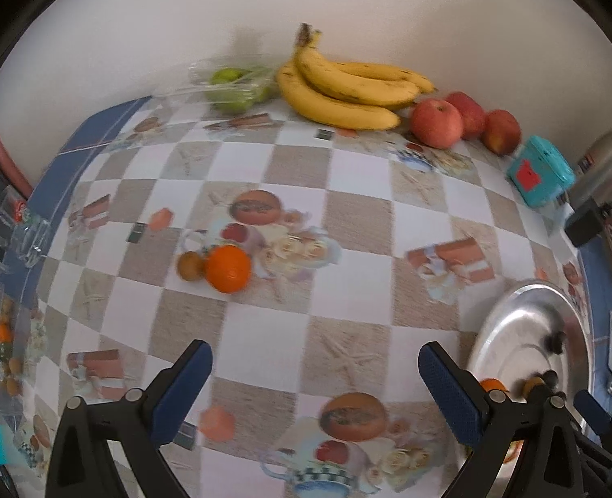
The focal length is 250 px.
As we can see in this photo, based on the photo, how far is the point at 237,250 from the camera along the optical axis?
0.606ft

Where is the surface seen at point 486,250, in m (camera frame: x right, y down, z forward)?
(0.194, -0.003, 0.217)

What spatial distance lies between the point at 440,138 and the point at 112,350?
1.418ft

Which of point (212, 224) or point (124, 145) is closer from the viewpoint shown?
point (212, 224)

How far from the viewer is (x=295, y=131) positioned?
11.33 inches

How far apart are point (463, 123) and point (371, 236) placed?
0.252m

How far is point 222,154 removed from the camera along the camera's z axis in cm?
26.9

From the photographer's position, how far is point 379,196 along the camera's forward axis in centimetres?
24.2

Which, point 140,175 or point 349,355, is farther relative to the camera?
point 140,175

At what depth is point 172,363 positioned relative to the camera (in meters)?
0.168

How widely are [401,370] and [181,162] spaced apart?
319mm

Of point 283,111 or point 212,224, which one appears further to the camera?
point 283,111

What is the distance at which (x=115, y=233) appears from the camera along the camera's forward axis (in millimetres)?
226

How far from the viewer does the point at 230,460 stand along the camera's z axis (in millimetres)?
132

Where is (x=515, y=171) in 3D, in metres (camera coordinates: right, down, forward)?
(0.312, -0.126, 0.263)

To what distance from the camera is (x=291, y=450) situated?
13.9cm

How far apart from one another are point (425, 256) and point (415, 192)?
7.6 centimetres

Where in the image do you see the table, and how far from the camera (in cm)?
(349, 186), 24.7 cm
